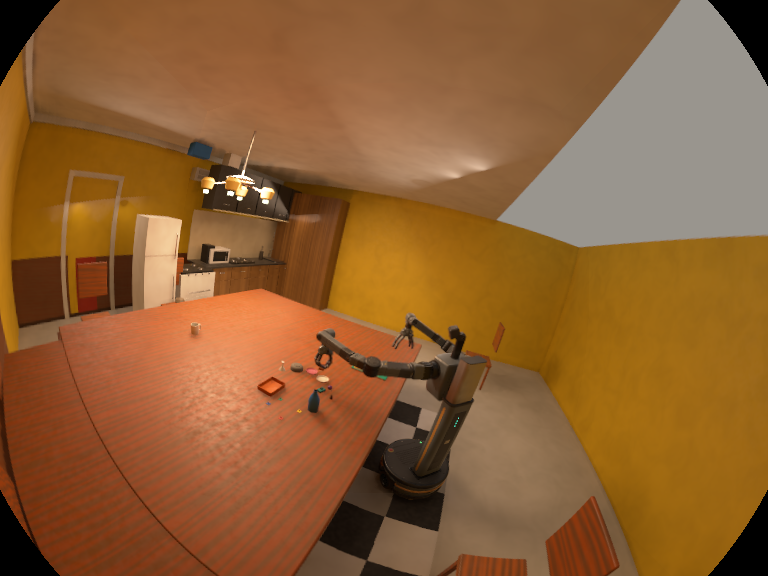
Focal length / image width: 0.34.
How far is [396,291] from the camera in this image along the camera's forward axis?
19.353 feet

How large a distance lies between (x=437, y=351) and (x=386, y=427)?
291.7cm

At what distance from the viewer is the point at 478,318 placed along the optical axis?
544.4 cm

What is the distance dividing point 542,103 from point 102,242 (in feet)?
18.35

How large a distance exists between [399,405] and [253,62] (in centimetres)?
376.0

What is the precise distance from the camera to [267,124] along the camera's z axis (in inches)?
92.35

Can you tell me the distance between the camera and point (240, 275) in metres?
4.75

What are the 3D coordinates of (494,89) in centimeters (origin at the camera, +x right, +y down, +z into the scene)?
(63.8, -114.5, 110.8)

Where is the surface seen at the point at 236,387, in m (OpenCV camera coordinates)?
(-1.036, 0.699, 1.544)

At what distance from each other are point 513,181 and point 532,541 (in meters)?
3.59

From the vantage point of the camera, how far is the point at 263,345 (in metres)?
2.26

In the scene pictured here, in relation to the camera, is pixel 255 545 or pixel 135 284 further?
pixel 135 284

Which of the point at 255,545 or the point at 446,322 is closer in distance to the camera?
the point at 255,545

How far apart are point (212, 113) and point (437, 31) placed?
2.56 m

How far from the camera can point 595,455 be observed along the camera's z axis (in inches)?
82.99

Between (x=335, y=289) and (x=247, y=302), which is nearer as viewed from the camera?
(x=247, y=302)

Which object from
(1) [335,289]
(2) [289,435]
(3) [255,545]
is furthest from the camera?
(1) [335,289]

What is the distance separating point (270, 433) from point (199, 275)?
10.871 ft

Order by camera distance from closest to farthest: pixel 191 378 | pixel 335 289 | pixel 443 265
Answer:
1. pixel 191 378
2. pixel 443 265
3. pixel 335 289

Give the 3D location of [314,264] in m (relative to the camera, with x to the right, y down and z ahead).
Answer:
(-1.611, -0.545, 5.899)

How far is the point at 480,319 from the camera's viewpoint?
5433 millimetres

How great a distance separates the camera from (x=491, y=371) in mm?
4787

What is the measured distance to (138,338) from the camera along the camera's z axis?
152.4 cm
